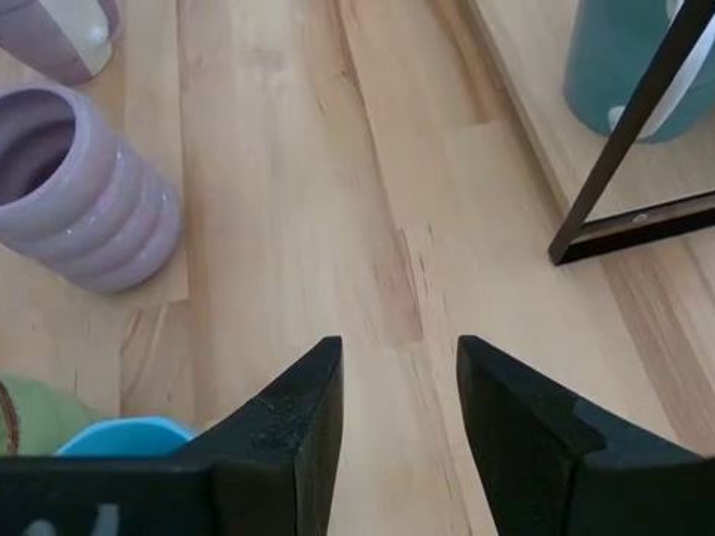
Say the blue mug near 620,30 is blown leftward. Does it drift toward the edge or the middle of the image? The middle
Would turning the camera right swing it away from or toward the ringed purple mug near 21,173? Away from
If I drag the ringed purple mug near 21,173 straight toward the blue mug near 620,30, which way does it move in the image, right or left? Right
